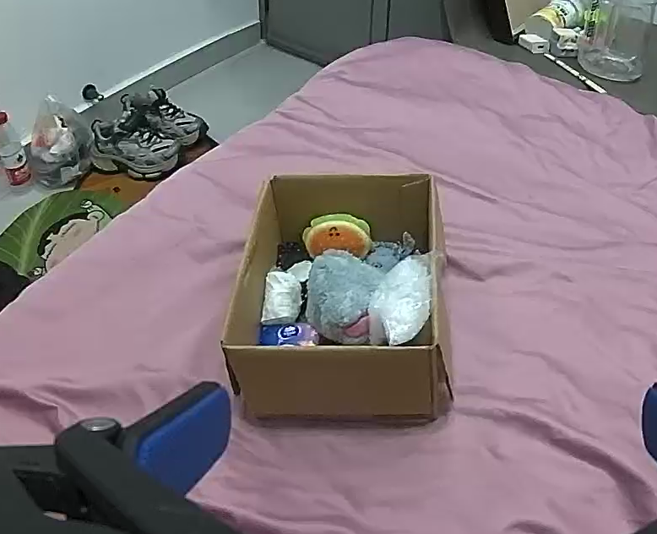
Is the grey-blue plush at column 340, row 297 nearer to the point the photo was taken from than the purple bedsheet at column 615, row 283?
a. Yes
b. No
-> a.
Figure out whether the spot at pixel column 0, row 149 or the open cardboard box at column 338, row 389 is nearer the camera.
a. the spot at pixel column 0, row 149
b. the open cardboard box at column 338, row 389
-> b.
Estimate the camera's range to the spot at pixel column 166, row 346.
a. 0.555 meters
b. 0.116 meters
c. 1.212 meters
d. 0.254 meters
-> a.
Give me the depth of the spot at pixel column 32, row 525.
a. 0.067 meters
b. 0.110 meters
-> a.
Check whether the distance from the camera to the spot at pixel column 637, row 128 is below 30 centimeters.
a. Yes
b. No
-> b.
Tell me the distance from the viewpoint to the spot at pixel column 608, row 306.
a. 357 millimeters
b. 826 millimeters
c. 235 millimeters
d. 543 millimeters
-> d.
